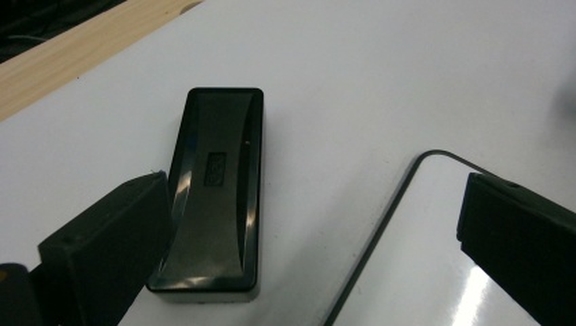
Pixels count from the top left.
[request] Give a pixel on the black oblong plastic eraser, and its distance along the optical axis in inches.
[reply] (215, 197), 6 in
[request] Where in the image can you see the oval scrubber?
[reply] Oval scrubber not found
